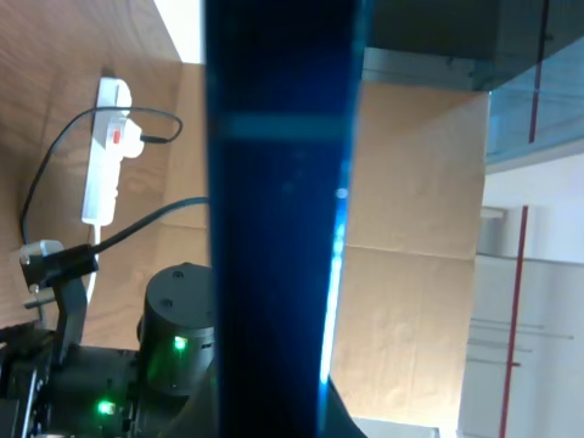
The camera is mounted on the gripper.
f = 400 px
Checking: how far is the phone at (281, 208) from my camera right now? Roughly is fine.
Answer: 5 centimetres.
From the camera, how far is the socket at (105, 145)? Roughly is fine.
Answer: 53 centimetres.
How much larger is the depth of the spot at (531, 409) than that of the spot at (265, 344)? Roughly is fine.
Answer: 334 centimetres.
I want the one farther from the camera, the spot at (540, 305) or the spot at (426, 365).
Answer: The spot at (540, 305).
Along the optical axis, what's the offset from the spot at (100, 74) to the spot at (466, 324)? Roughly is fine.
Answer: 46 centimetres.
